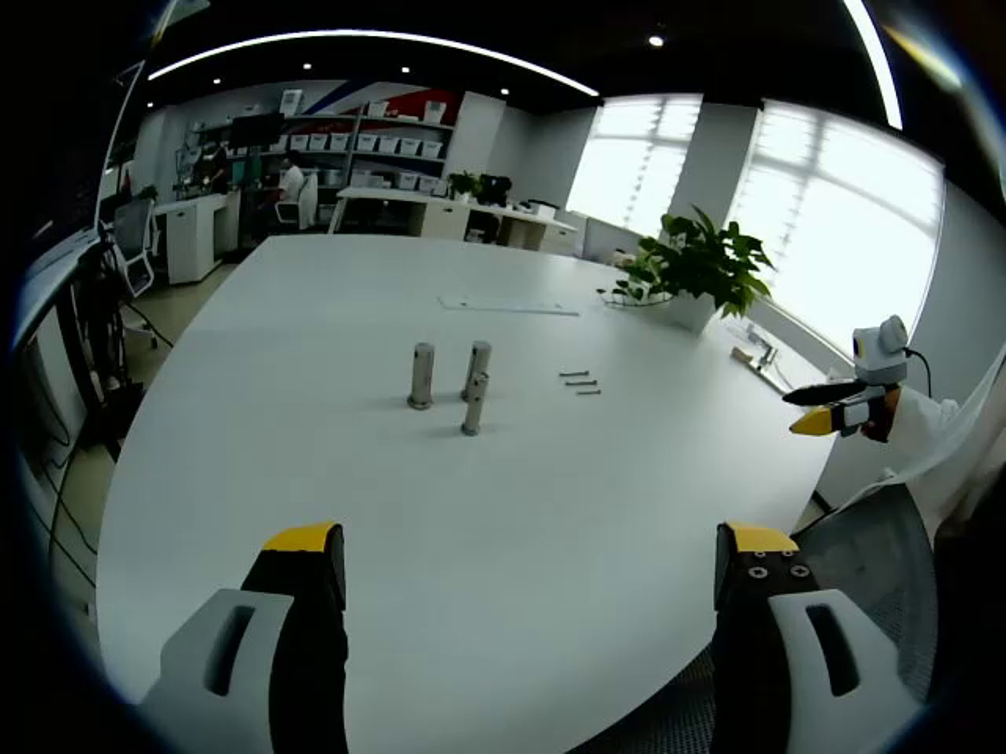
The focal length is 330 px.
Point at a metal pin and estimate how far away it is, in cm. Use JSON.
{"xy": [420, 396], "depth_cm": 30.4}
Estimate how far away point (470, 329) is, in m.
0.468
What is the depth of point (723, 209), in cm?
215.6
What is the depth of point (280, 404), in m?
0.244
